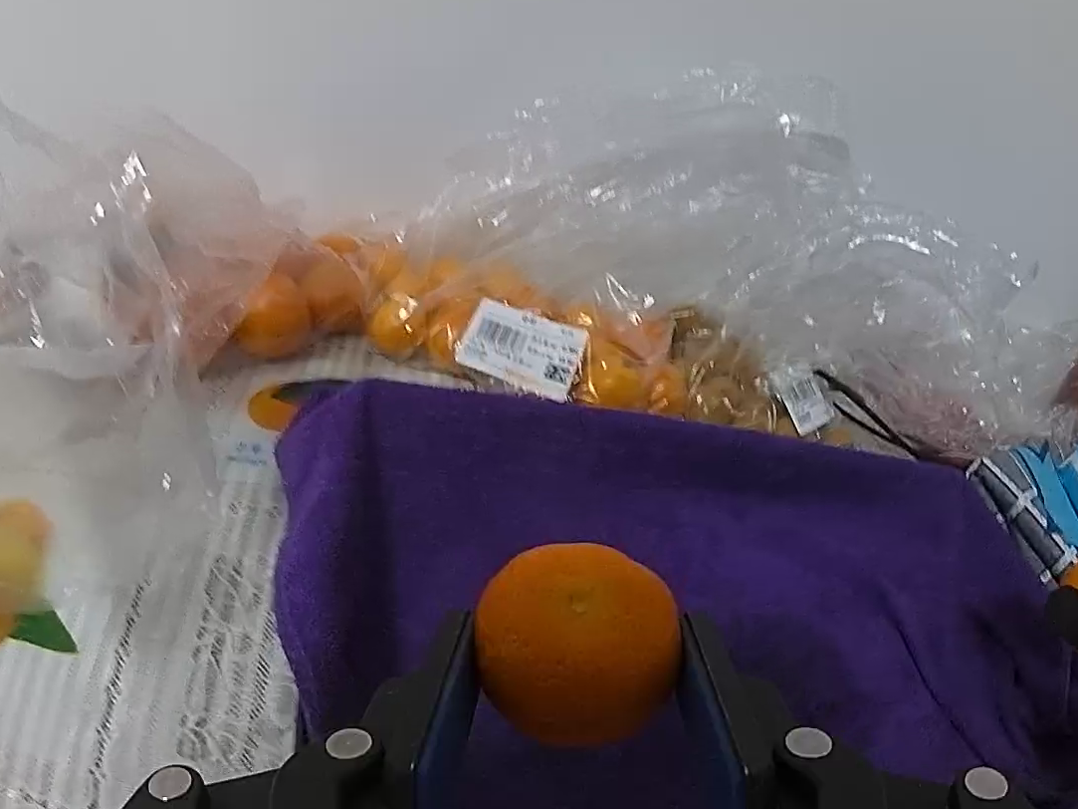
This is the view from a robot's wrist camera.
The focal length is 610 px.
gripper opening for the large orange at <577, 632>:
4cm.
